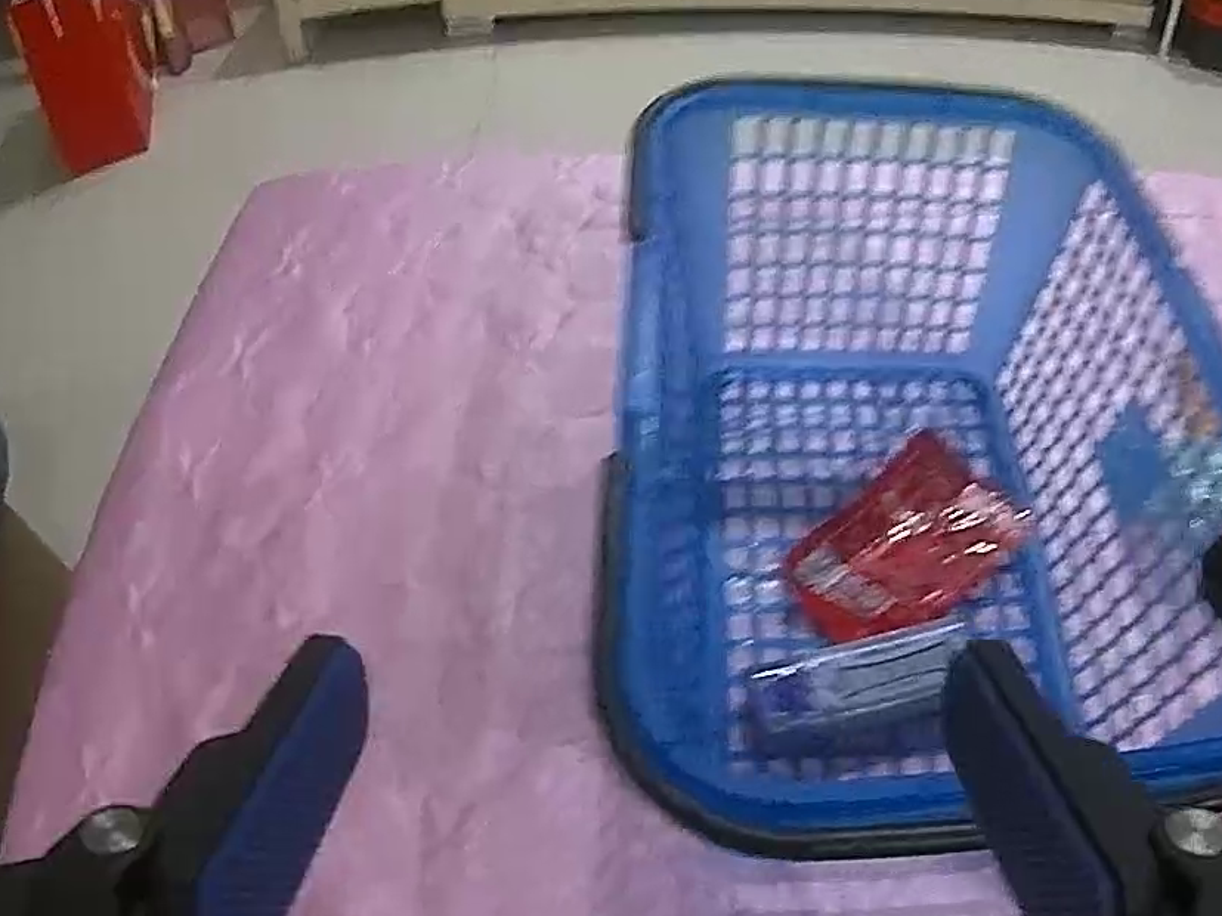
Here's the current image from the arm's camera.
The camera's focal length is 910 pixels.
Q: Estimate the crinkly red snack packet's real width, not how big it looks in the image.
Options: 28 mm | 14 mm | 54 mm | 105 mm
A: 54 mm
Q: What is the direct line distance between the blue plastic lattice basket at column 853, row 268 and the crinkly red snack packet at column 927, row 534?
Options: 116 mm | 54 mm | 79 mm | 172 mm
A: 116 mm
